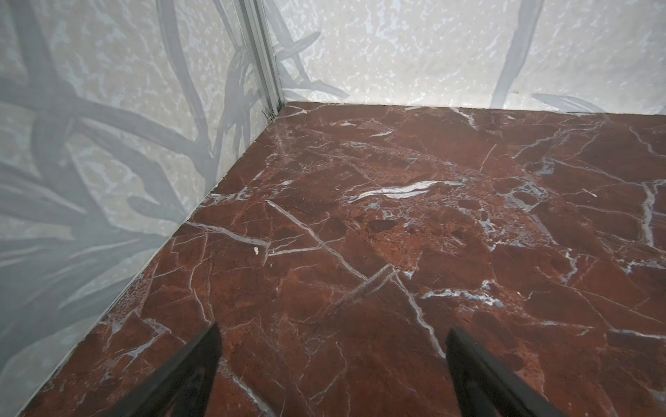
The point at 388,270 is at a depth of 0.19 m.
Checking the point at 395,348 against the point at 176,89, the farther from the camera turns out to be the point at 176,89.
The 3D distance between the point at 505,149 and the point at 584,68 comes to 0.18 m.
